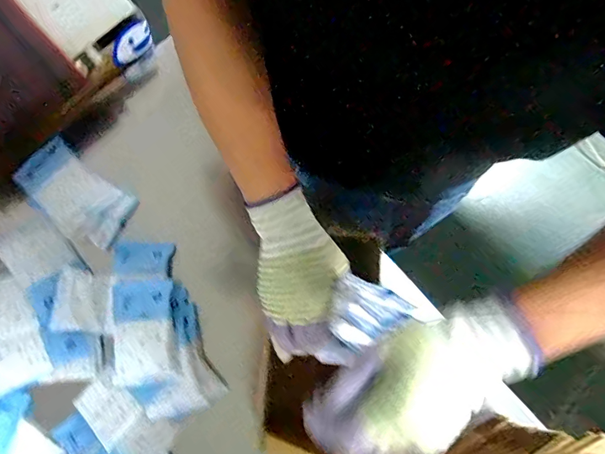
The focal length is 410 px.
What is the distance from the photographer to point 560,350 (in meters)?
0.30

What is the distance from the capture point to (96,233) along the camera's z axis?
54.3 cm

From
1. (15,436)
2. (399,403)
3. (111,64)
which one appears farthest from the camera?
(111,64)

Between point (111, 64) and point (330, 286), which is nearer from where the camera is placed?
point (330, 286)

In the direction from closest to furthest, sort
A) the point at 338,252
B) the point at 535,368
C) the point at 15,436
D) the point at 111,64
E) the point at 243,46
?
the point at 535,368, the point at 243,46, the point at 338,252, the point at 15,436, the point at 111,64

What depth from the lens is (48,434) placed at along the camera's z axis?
51.7 cm

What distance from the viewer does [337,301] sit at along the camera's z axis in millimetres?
384

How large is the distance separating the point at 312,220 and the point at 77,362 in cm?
38.4

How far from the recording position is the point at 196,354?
52.6 cm

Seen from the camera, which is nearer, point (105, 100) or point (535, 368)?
point (535, 368)

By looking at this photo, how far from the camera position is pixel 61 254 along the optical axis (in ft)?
1.76

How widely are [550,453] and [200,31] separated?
57.8 centimetres

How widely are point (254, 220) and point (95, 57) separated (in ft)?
1.22

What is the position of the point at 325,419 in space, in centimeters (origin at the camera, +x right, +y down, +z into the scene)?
(1.5, 13.4, 28.7)

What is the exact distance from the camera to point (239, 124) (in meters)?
0.38

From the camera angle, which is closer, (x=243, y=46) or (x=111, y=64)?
(x=243, y=46)

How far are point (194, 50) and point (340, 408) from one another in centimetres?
30.3

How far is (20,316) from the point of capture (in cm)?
49.7

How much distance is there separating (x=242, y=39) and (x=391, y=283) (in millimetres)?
276

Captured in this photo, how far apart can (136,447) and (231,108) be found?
452mm

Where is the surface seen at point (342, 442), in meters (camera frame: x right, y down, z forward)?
(0.026, 0.145, 0.277)

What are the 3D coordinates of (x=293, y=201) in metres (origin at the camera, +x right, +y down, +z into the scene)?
(-0.010, -0.023, 0.385)

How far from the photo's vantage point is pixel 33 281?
0.51 m
